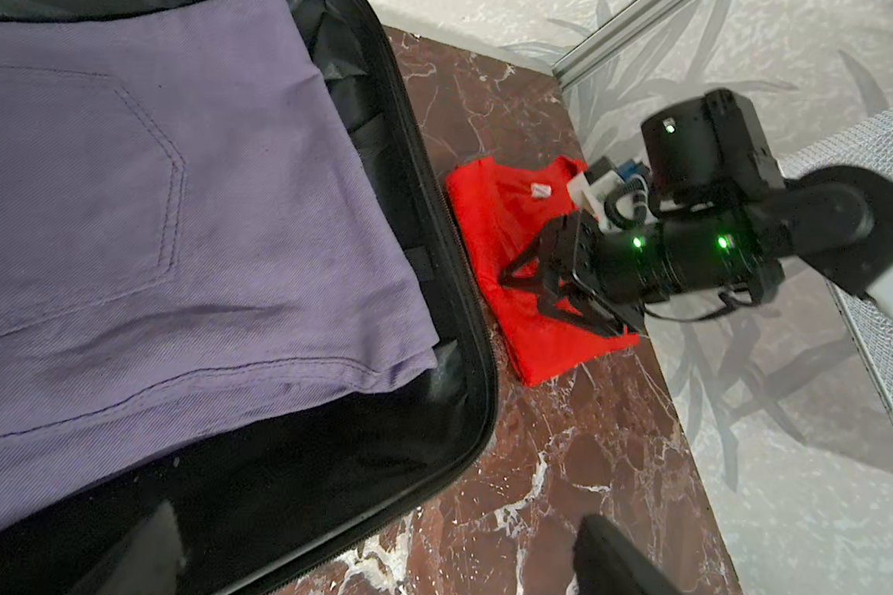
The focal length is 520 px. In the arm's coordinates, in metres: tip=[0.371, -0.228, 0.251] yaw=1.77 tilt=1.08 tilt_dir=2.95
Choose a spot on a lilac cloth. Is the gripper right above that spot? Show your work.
Lilac cloth: pixel (8, 255)
Spot straight below the gripper: (121, 549)
Offset right in the picture ≈ -0.073 m
Offset up in the picture ≈ 0.113 m
Picture right, in the arm's axes = (cos(yaw), sin(yaw)) = (cos(1.77), sin(1.77)) = (-0.198, 0.980)
Picture up, in the arm's axes = (-sin(yaw), cos(yaw)) = (-0.980, -0.198)
Move = offset right · picture right + offset up · picture up = -0.073 · (-0.198, 0.980) + 0.113 · (-0.980, -0.198) = (-0.096, -0.094) m
Goal = tip + move = (0.371, -0.228) + (-0.096, -0.094) = (0.275, -0.322) m
Length of the move = √((-0.096)² + (-0.094)²) = 0.134 m
Lined up (within 0.02 m)? 0.134 ≥ 0.02, so no
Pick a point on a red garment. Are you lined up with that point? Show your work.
Red garment: pixel (498, 213)
Spot straight below the gripper: (121, 549)
Offset right in the picture ≈ 0.292 m
Offset up in the picture ≈ 0.265 m
Picture right, in the arm's axes = (cos(yaw), sin(yaw)) = (cos(1.77), sin(1.77)) = (-0.198, 0.980)
Picture up, in the arm's axes = (-sin(yaw), cos(yaw)) = (-0.980, -0.198)
Move = offset right · picture right + offset up · picture up = 0.292 · (-0.198, 0.980) + 0.265 · (-0.980, -0.198) = (-0.318, 0.234) m
Goal = tip + move = (0.371, -0.228) + (-0.318, 0.234) = (0.053, 0.006) m
Length of the move = √((-0.318)² + 0.234²) = 0.395 m
Lined up (within 0.02 m)? 0.395 ≥ 0.02, so no
